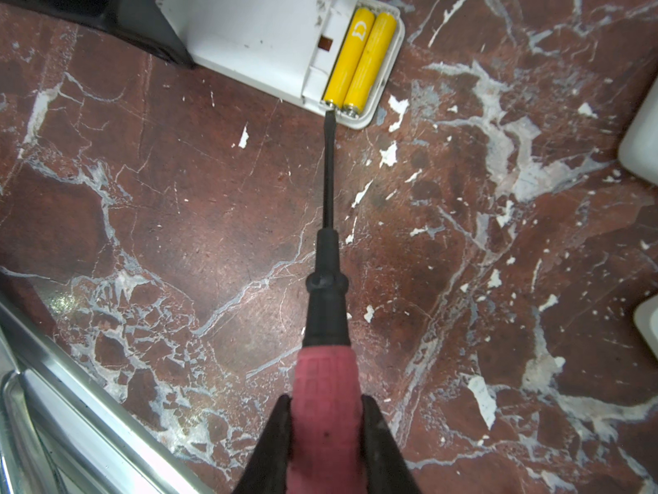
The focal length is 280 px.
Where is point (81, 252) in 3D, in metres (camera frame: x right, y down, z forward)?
(-0.162, 0.004, 0.177)

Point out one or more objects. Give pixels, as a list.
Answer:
- screwdriver (327,273)

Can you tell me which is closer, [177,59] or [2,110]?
[177,59]

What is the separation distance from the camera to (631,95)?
0.136 metres

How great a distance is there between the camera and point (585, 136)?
139 mm

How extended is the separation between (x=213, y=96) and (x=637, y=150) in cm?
21.1

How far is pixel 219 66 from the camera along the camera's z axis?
0.146 meters

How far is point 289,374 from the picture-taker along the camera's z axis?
0.164 meters

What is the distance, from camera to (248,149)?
160 mm

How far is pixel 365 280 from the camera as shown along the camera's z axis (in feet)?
0.512

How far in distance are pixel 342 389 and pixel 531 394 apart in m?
0.129

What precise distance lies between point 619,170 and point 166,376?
271 millimetres

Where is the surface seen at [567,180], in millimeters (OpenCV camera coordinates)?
(118, -31, 141)

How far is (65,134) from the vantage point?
0.572ft

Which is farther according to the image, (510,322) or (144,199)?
(144,199)

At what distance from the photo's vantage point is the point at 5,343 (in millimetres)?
181

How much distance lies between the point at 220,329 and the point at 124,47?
17.0cm
